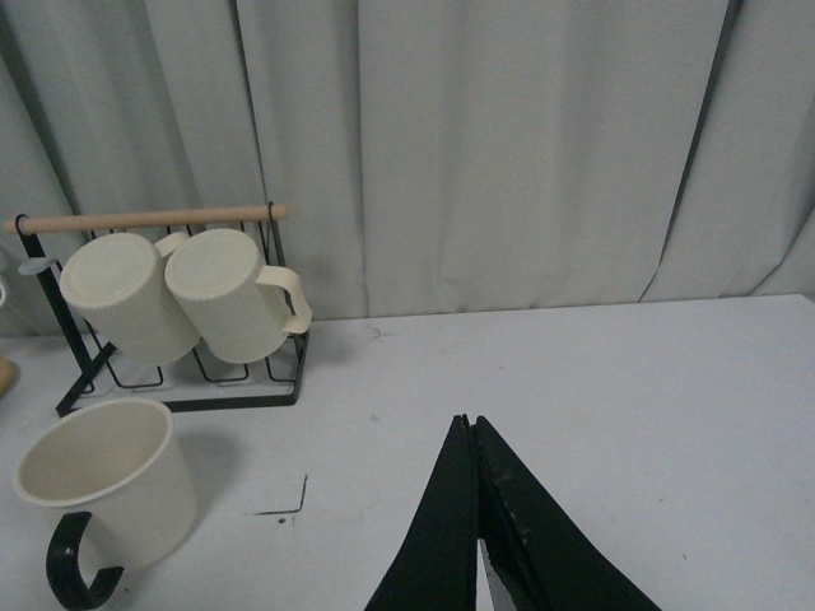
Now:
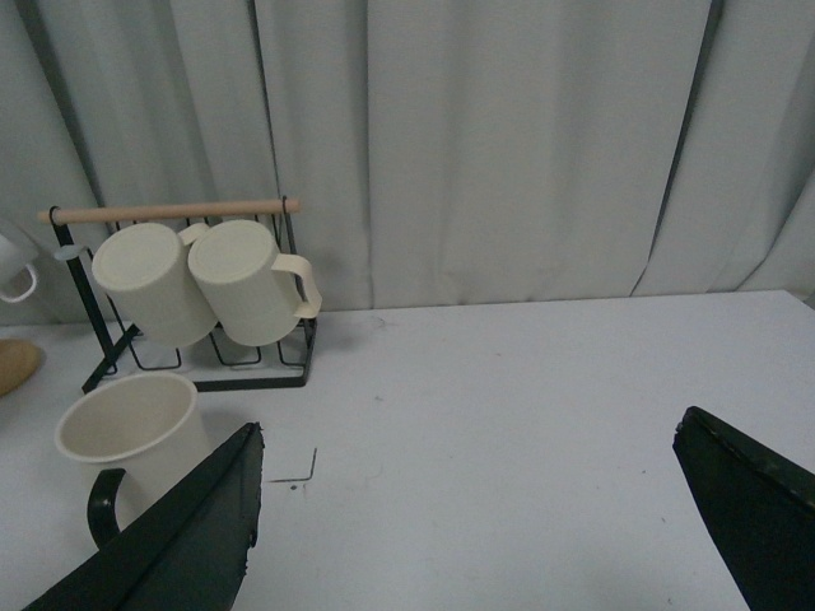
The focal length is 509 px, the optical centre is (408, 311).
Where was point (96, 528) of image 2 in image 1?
[56, 581]
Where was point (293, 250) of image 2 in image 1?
[281, 259]
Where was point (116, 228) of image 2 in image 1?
[91, 237]
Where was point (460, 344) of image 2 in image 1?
[460, 356]
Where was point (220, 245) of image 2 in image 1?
[200, 256]
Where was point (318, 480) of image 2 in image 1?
[309, 512]
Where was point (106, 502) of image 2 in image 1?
[68, 551]
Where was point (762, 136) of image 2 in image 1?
[783, 133]
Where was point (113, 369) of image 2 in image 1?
[90, 388]
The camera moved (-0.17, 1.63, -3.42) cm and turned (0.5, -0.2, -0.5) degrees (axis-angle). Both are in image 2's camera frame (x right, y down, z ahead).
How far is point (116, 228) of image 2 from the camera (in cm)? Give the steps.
Same point in image 1: (91, 237)
Lens distortion: small
With the camera's turn undone = (91, 237) rotated by (-0.5, 0.2, 0.5) degrees = (94, 239)
Shift in x = 94 - 116 = -22 px
Pixels from centre = 94 - 408 = -314 px
Depth = (focal length * move right - pixels from centre * move ahead) / shift = (509 * (-0.17) - (-314) * (-3.42)) / (-22) = (-86.53 - 1073.88) / (-22) = -1160.41 / (-22) = 52.7 cm
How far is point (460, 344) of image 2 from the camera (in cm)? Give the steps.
Same point in image 1: (460, 356)
Lens distortion: small
With the camera's turn undone = (460, 356) rotated by (-0.5, 0.2, 0.5) degrees = (461, 361)
Shift in y = 361 - 344 = 17 px
Pixels from centre = 361 - 311 = 50 px
Depth = (focal length * move down - pixels from centre * move ahead) / shift = (509 * 1.63 - 50 * (-3.42)) / 17 = (829.67 - (-171)) / 17 = 1000.67 / 17 = 58.9 cm
